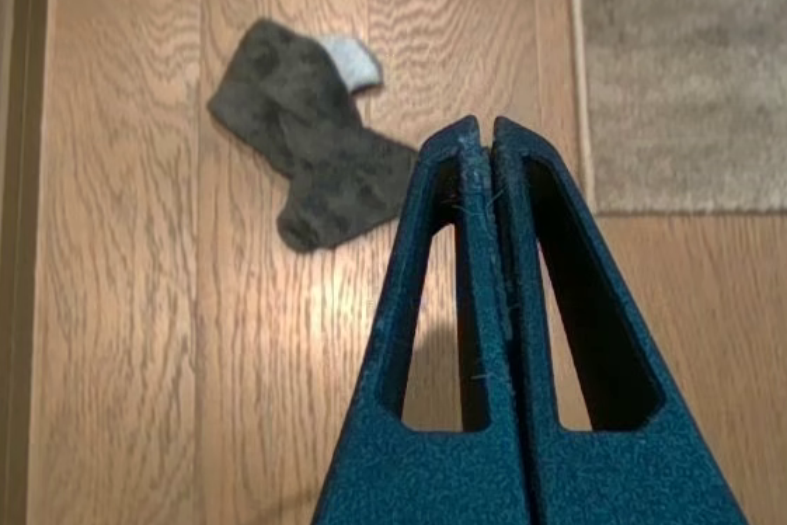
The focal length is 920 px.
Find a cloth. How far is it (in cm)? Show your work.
Pixel: (324, 136)
Opposite edges: (255, 21), (374, 228)
Size in pixels = √((374 − 255)² + (228 − 21)²) = 239 px
Physical size ≈ 17.3 cm
Depth = focal length × physical size ÷ size in pixels = 920 × 17.3 ÷ 239 = 66.6 cm
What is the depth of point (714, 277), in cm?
67.6
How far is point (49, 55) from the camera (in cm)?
69.0
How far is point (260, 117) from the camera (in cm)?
64.5
